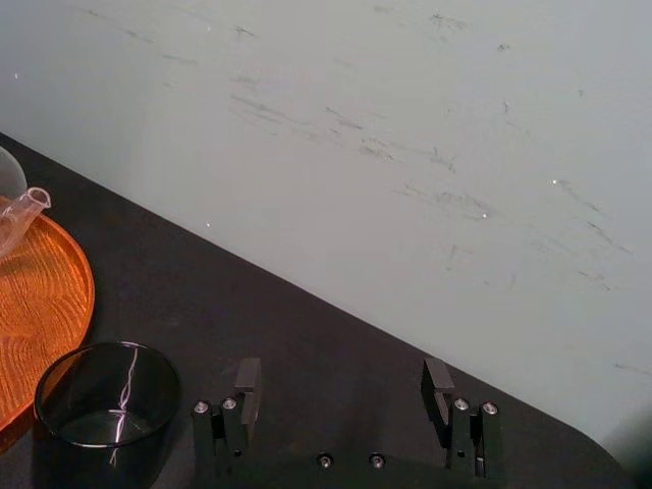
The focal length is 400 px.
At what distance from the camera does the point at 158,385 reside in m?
0.24

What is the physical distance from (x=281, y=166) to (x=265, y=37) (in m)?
0.12

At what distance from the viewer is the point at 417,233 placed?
387mm

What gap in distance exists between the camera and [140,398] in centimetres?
24.6

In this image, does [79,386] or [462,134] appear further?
[462,134]

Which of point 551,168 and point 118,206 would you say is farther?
point 118,206

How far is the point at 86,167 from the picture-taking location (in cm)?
48.7

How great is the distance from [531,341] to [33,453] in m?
0.40

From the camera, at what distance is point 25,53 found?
1.493 ft

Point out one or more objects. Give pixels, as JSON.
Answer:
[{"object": "glass", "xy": [107, 398]}]

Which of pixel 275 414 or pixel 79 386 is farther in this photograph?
pixel 275 414

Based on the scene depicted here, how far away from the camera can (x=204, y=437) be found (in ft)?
0.47

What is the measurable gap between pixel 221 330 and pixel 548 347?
1.022ft

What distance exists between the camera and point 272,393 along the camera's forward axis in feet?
1.01

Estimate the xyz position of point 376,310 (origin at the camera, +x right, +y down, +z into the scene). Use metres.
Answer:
(0.052, 0.064, 0.432)

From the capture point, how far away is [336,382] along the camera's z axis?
1.123 feet

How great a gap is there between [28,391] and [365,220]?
0.961 ft

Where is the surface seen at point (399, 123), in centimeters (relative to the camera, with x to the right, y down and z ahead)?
(6.3, -11.3, 35.5)
